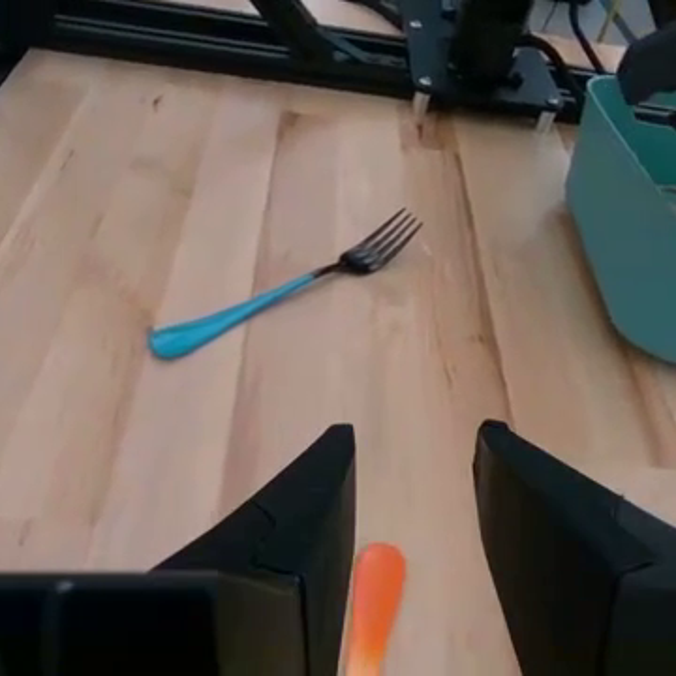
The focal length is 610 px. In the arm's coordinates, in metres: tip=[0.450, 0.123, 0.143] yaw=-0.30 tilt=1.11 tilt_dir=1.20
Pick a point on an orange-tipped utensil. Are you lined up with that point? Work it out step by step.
Orange-tipped utensil: at (378, 575)
Going straight down, the gripper lands at: (332, 674)
Error right in the picture ≈ 0.017 m
Error up in the picture ≈ 0.036 m
Picture right, in the arm's axes = (cos(yaw), sin(yaw)) = (cos(-0.30), sin(-0.30)) = (0.955, -0.296)
Picture up, in the arm's axes = (-sin(yaw), cos(yaw)) = (0.296, 0.955)
Move = error right × picture right + error up × picture up = 0.017 × (0.955, -0.296) + 0.036 × (0.296, 0.955) = (0.027, 0.029) m
New position = tip + move = (0.450, 0.123) + (0.027, 0.029) = (0.477, 0.152) m
Distance to move = √(0.027² + 0.029²) = 0.040 m
Lined up (within 0.02 m)? 0.040 ≥ 0.02, so no
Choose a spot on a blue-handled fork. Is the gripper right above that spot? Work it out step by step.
Blue-handled fork: at (177, 338)
Going straight down, the gripper lands at: (332, 674)
Error right in the picture ≈ -0.085 m
Error up in the picture ≈ 0.145 m
Picture right, in the arm's axes = (cos(yaw), sin(yaw)) = (cos(-0.30), sin(-0.30)) = (0.955, -0.296)
Picture up, in the arm's axes = (-sin(yaw), cos(yaw)) = (0.296, 0.955)
Move = error right × picture right + error up × picture up = -0.085 × (0.955, -0.296) + 0.145 × (0.296, 0.955) = (-0.038, 0.164) m
New position = tip + move = (0.450, 0.123) + (-0.038, 0.164) = (0.412, 0.287) m
Distance to move = √((-0.038)² + 0.164²) = 0.168 m
Lined up (within 0.02 m)? 0.168 ≥ 0.02, so no
